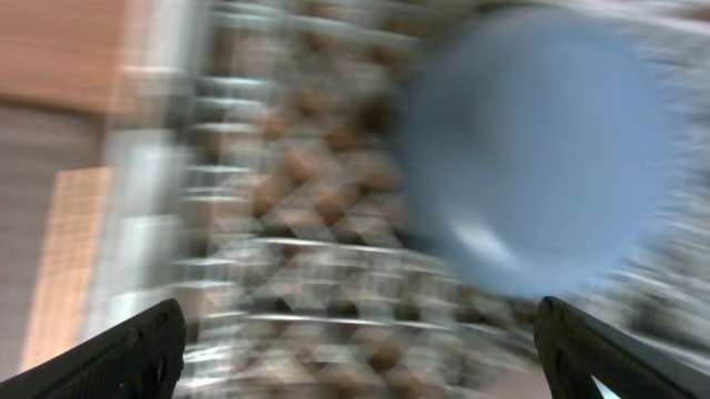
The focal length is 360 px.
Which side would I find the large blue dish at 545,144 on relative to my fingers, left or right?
Right.
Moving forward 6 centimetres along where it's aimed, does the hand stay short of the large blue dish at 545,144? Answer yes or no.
Yes.
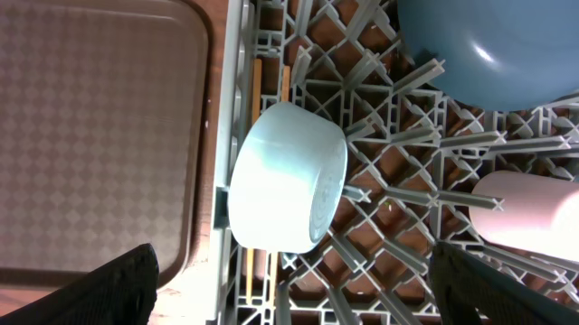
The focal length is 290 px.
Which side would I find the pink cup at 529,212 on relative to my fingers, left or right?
Right.
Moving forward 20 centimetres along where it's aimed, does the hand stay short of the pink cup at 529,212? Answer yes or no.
No.
